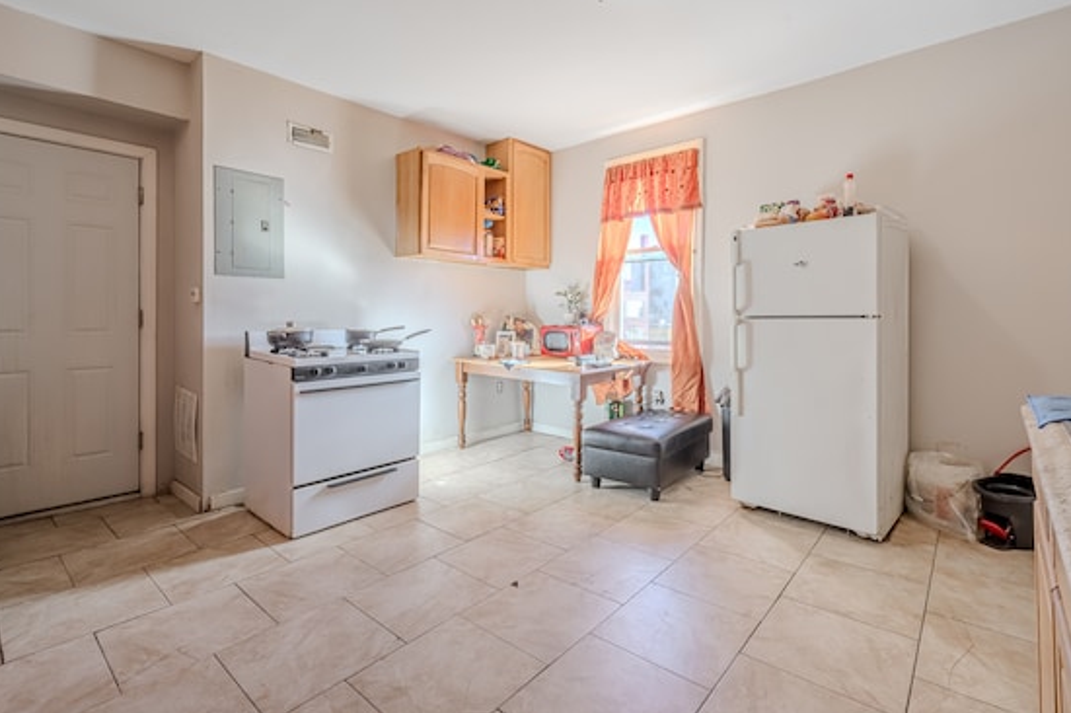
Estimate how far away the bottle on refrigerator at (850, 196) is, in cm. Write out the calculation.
Opposite edges: (849, 172), (849, 216)
Actual size ≈ 24.0 cm
Size in the image = 216 - 172 = 44 px
Focal length ≈ 510 px
Distance = focal length × actual size / size in the image = 510 × 24.0 / 44 = 278.2 cm
